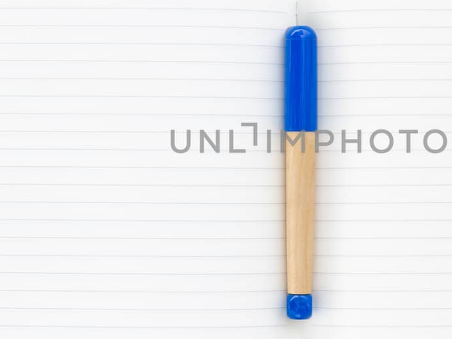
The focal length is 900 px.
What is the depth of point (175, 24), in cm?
38.8
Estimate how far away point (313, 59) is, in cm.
38.2
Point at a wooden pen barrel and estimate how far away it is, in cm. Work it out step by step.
Location: (301, 209)
Edges: (301, 131), (301, 293)
Span in the image = 293 - 131 = 162 px
Physical span ≈ 6.9 cm
Depth = focal length * physical span / span in the image = 900 * 6.9 / 162 = 38.3 cm
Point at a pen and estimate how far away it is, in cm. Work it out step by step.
Location: (299, 167)
Edges: (299, 26), (299, 318)
Span in the image = 318 - 26 = 292 px
Physical span ≈ 12.4 cm
Depth = focal length * physical span / span in the image = 900 * 12.4 / 292 = 38.2 cm
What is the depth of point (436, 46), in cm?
39.1
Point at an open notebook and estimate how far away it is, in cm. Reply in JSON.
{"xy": [209, 59], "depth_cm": 38.7}
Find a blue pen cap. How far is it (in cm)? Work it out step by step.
Location: (301, 80)
Edges: (299, 131), (301, 26)
Span in the image = sqrt((301 - 299)^2 + (131 - 26)^2) = 105 px
Physical span ≈ 4.4 cm
Depth = focal length * physical span / span in the image = 900 * 4.4 / 105 = 37.7 cm
